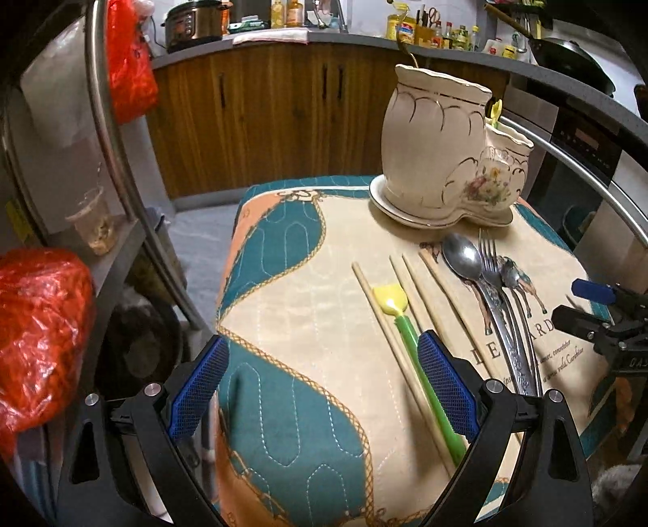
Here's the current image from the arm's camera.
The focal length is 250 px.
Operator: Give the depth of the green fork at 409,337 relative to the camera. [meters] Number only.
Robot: 0.15
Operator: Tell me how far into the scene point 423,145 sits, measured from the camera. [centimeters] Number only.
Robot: 16
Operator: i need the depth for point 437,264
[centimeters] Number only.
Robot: 21
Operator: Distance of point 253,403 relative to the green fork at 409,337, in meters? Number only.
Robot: 0.11
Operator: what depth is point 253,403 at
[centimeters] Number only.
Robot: 12
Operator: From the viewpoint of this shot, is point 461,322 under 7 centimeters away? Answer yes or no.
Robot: No
